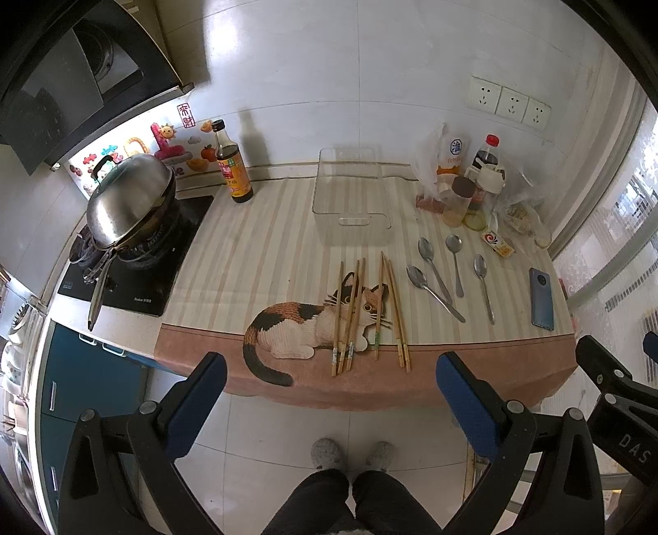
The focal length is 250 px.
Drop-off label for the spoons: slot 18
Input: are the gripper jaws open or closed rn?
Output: The jaws are open, with a wide gap between them.
Input: is the blue phone at x=541, y=298 further away than 90 cm from cam
Return a boolean.
Output: false
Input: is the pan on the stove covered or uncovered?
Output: It's covered with a shiny metal lid.
Input: Say which is more distant from the camera: pixel x=305, y=338 or the striped table cover at x=255, y=254.
Output: the striped table cover at x=255, y=254
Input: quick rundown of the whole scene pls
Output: It's a kitchen counter seen from above, with a striped cover holding chopsticks, three spoons, a phone, a clear container and some bottles and bags at the back. A covered pan sits on a black stove to the left. Someone in dark trousers is standing on the tiled floor in front of the counter.
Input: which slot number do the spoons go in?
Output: The spoons go in slot 18.
Input: Say the depth of the lidded wok at x=131, y=202.
Output: approx. 41.4 cm
Input: Tell me by how much pixel x=237, y=214 is farther from the camera than the dark sauce bottle at x=231, y=165.
Output: approx. 8.3 cm
